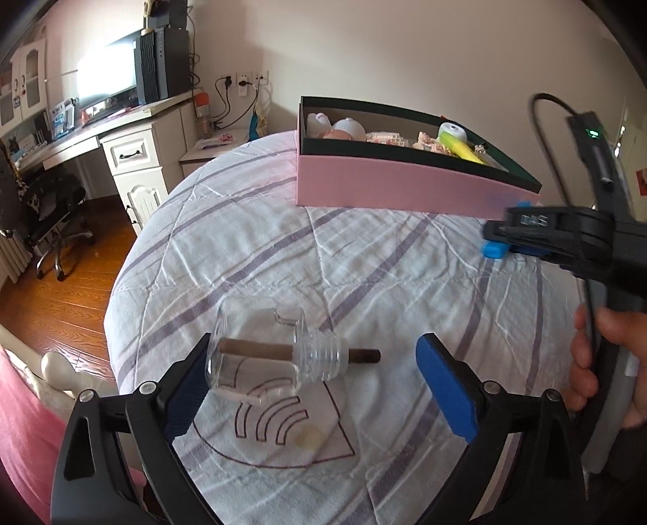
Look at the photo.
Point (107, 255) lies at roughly 42.5 inches from the camera.
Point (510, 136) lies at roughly 46.5 inches from the camera.
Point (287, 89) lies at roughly 41.8 inches from the camera.
